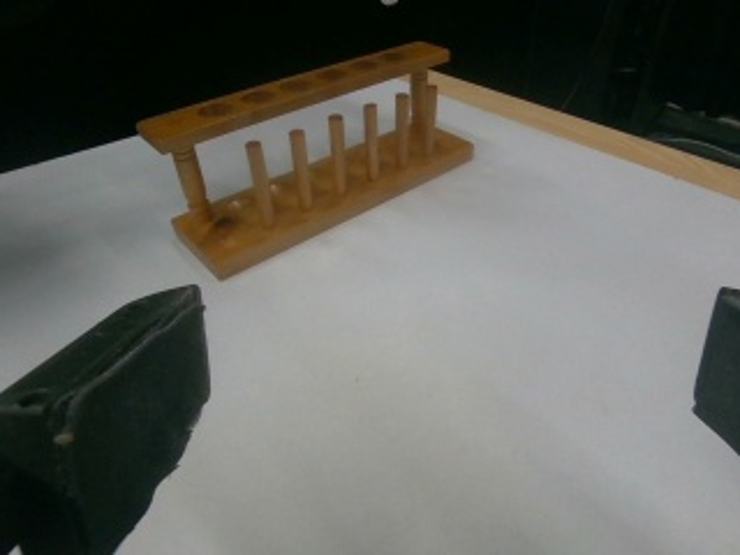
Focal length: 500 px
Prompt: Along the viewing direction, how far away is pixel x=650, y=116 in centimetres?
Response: 167.3

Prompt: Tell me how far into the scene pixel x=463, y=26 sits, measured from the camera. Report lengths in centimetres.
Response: 140.1

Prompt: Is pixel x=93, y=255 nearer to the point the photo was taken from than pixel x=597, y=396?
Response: no

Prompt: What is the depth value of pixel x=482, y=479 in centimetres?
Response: 21.1

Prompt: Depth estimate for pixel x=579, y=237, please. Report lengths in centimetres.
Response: 33.9

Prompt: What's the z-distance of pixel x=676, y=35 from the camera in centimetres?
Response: 146.6

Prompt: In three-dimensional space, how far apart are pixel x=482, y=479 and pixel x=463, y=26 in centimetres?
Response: 144.8

